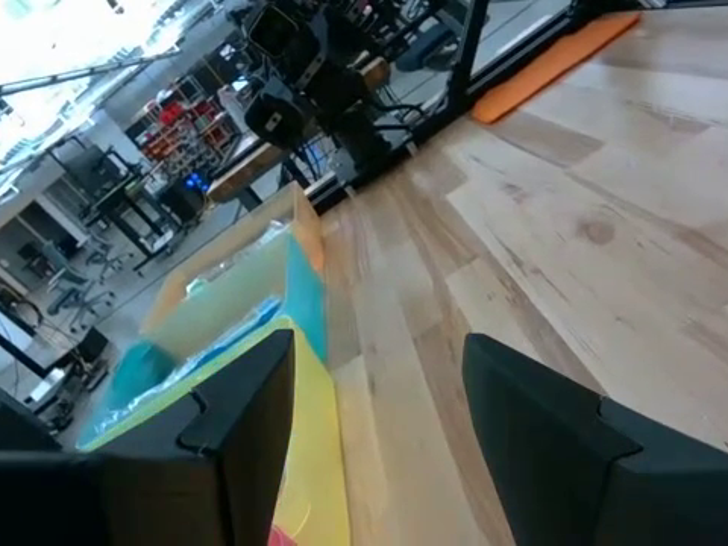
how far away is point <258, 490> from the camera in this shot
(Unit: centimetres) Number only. 7.7
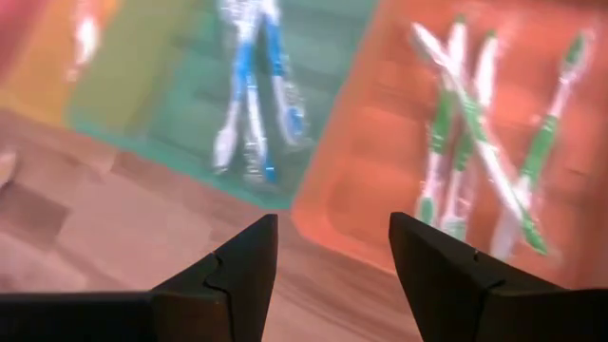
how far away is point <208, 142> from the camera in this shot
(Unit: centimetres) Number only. 27.0
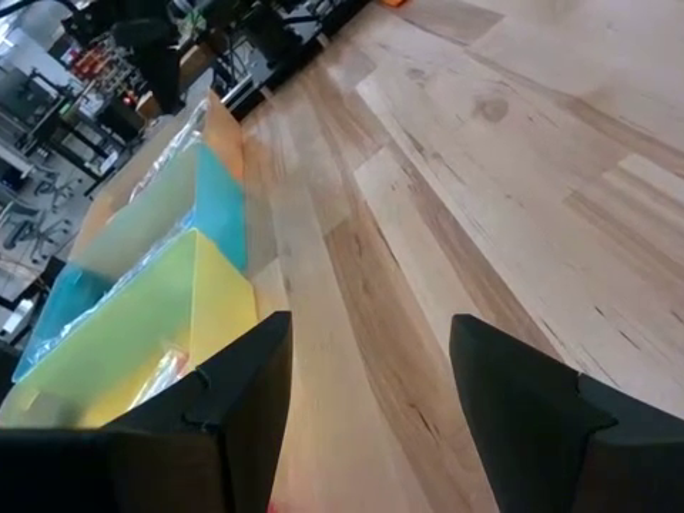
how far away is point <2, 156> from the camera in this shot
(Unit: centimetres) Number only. 433.8
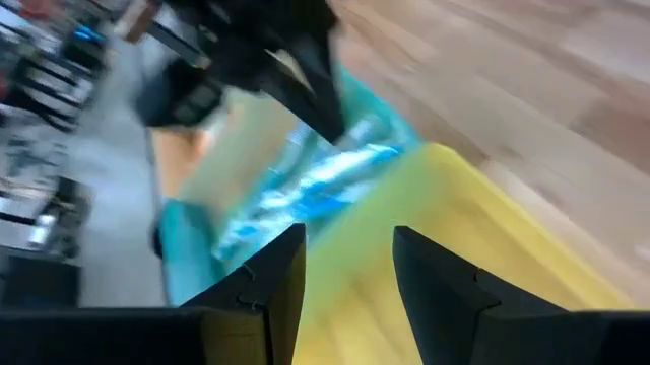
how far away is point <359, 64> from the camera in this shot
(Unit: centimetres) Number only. 35.9
